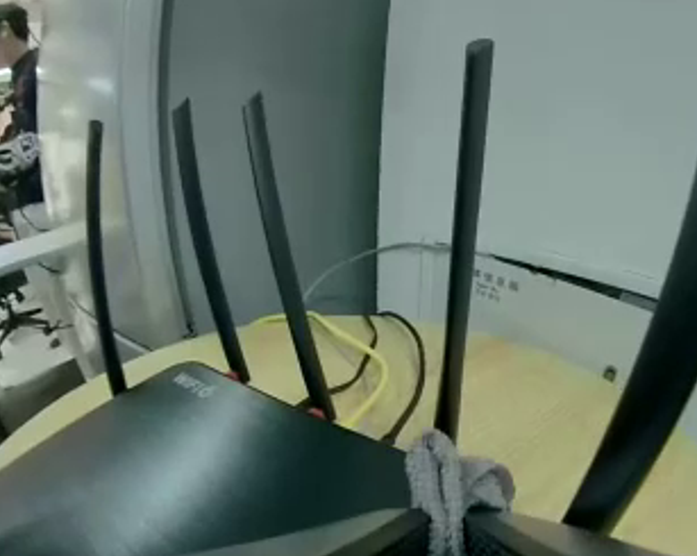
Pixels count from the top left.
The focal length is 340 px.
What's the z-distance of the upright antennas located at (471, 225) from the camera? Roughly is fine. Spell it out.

twelve centimetres

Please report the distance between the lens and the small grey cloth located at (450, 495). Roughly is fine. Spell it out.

nine centimetres

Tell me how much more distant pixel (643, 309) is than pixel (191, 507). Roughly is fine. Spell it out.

eleven centimetres

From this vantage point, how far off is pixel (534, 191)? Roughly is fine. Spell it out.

thirty-three centimetres

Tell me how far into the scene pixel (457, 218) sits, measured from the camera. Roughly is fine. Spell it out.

twelve centimetres

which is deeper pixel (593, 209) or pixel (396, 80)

pixel (396, 80)

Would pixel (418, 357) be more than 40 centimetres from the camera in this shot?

nope

